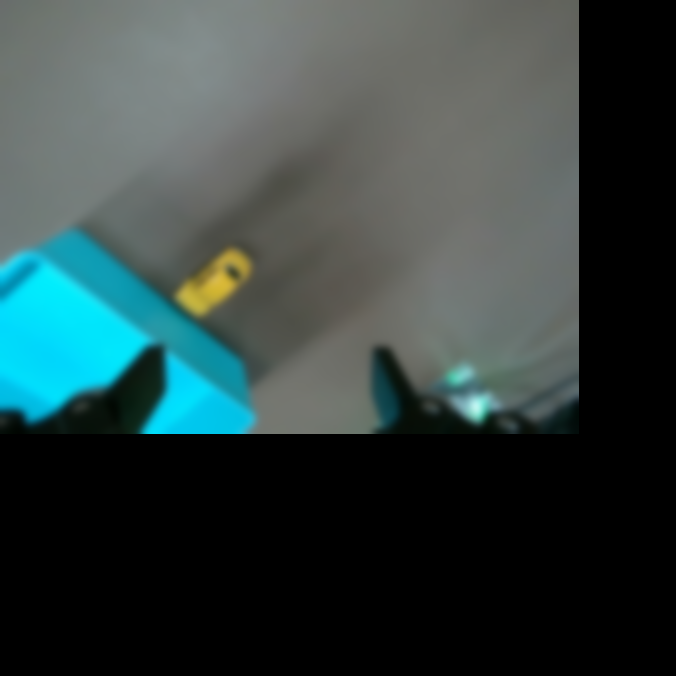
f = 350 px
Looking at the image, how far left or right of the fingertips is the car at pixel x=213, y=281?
For the car at pixel x=213, y=281: 0.087 metres left.
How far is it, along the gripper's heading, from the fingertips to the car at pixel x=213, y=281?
Approx. 0.266 metres.
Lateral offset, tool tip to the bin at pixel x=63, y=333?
0.288 metres left.
